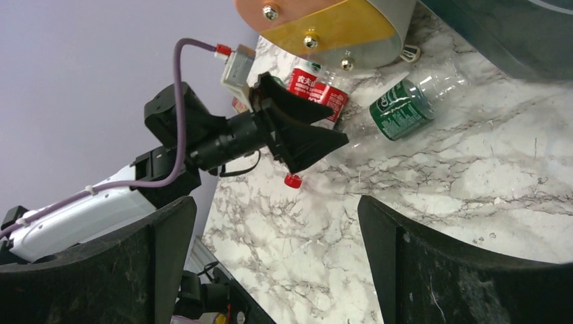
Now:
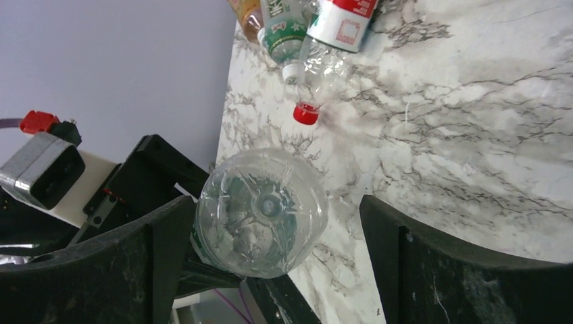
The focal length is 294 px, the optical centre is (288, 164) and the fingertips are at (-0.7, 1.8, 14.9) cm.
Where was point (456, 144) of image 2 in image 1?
[388, 191]
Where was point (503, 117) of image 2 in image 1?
[409, 174]
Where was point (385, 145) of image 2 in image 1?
[347, 198]
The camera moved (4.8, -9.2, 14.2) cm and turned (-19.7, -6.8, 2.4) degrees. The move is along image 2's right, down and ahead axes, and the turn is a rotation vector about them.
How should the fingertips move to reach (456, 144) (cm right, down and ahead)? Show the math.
In image 1: (388, 191)
Lens distortion: small
Corrected for the turn = (388, 191) rotated by (19.7, 6.8, -2.4) degrees = (432, 81)
Shift in y = 81 − 144 = -63 px
Pixels from centre = 81 − 164 = -83 px
Depth = (focal length × move down − pixels from centre × move ahead) ÷ shift = (294 × (-9.2) − (-83) × 14.2) ÷ (-63) = (-2704.8 − (-1178.6)) ÷ (-63) = -1526.2 ÷ (-63) = 24.2 cm
Right of the camera = (x − centre x) × depth ÷ focal length = (456 − 288) × 24.2 ÷ 294 = 13.8 cm
Down from the camera = (y − centre y) × depth ÷ focal length = (144 − 164) × 24.2 ÷ 294 = -1.6 cm
From the fingertips = (right, down, depth) − fingertips = (13.8, -1.6, 24.2) − (-0.7, 1.8, 14.9) = (14.5, -3.4, 9.3) cm
Is that point where the fingertips would close? no
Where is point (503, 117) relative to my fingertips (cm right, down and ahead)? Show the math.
In image 1: (409, 174)
Lens distortion: small
Corrected for the turn = (409, 174) rotated by (19.7, 6.8, -2.4) degrees = (459, 60)
Shift in y = 60 − 117 = -57 px
Pixels from centre = 60 − 164 = -104 px
Depth = (focal length × move down − pixels from centre × move ahead) ÷ shift = (294 × (-9.2) − (-104) × 14.2) ÷ (-57) = (-2704.8 − (-1476.8)) ÷ (-57) = -1228 ÷ (-57) = 21.5 cm
Right of the camera ≈ 16.0 cm
Down from the camera ≈ -3.4 cm
From the fingertips = (right, down, depth) − fingertips = (16.0, -3.4, 21.5) − (-0.7, 1.8, 14.9) = (16.7, -5.2, 6.6) cm
Is that point where the fingertips would close? no
